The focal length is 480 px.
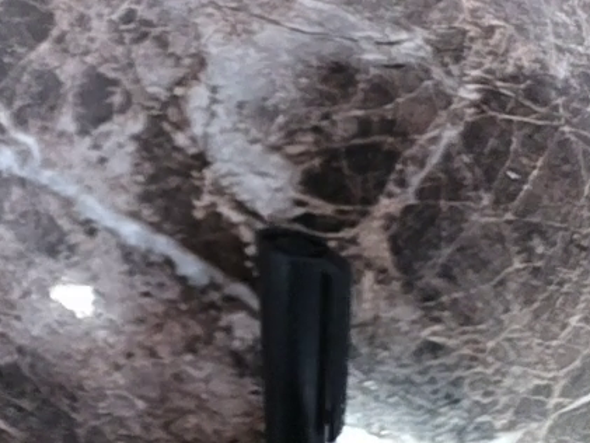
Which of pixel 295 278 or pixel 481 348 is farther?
pixel 481 348

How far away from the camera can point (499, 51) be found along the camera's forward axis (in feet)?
0.251

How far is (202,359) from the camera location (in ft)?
0.267

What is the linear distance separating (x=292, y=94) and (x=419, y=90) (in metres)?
0.021

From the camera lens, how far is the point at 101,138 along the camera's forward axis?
7.1 centimetres

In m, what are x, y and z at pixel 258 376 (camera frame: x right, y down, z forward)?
(-0.007, 0.028, 0.084)

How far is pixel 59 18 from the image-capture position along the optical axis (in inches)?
2.59

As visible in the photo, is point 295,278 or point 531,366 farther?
point 531,366

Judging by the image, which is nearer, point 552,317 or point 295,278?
point 295,278

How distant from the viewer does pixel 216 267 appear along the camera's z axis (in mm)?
78

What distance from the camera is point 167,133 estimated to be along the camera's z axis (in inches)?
2.86

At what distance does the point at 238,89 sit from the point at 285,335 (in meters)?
0.038

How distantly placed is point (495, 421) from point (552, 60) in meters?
0.076

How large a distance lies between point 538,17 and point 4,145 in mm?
96

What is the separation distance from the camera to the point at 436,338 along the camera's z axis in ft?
0.285

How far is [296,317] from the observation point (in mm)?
70

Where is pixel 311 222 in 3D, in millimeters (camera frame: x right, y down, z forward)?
(3, 0, 79)

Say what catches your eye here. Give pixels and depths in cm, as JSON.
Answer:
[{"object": "black-capped marker", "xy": [303, 360], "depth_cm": 7.1}]
